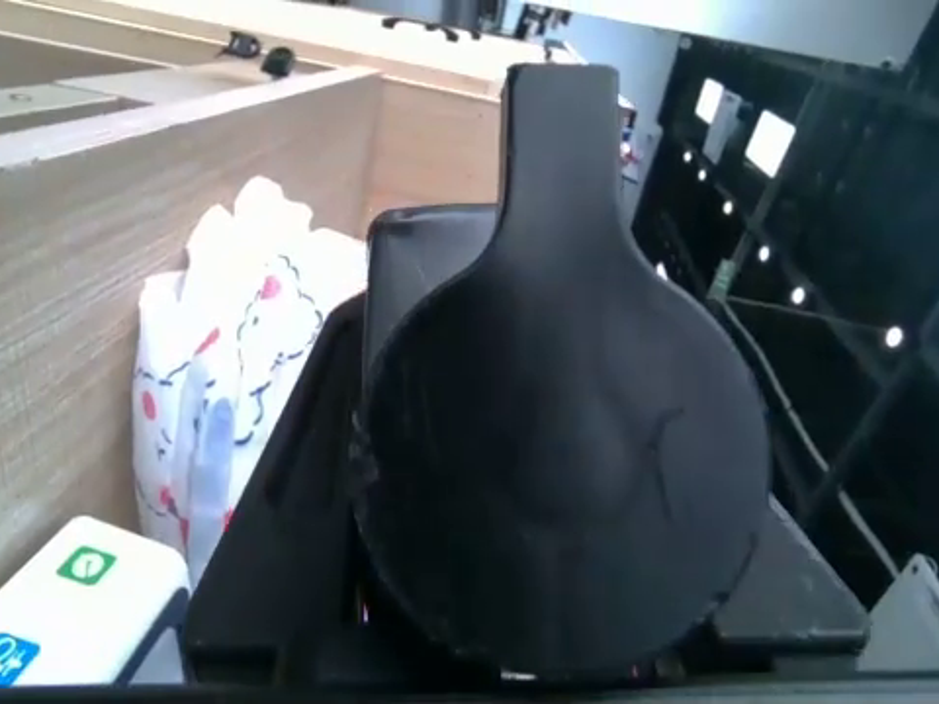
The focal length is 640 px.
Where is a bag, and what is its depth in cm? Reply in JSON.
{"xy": [231, 313], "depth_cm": 30.7}
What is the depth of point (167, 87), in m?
0.464
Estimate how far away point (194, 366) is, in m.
0.289
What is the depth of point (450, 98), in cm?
68.2
